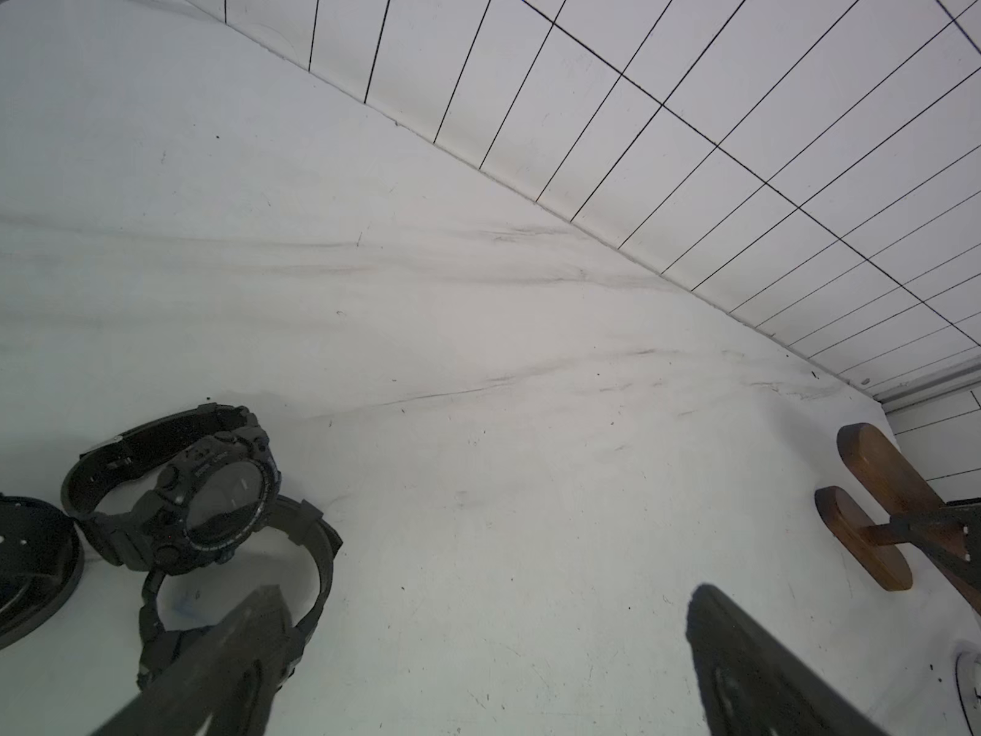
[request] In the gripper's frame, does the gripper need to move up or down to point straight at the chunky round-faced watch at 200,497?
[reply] Down.
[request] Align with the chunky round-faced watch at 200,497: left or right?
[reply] Left.
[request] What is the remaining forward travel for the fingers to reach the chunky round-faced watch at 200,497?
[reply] About 5.9 cm.
